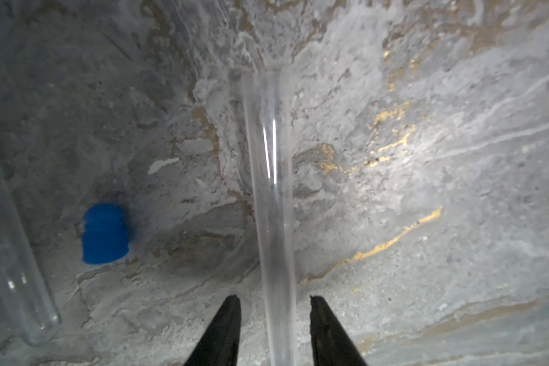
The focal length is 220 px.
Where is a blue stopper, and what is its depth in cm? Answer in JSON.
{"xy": [106, 236], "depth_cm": 9.2}
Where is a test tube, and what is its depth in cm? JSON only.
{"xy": [266, 106], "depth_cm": 8.0}
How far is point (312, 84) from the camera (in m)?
0.077
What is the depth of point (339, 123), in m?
0.080
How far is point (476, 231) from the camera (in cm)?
8.9
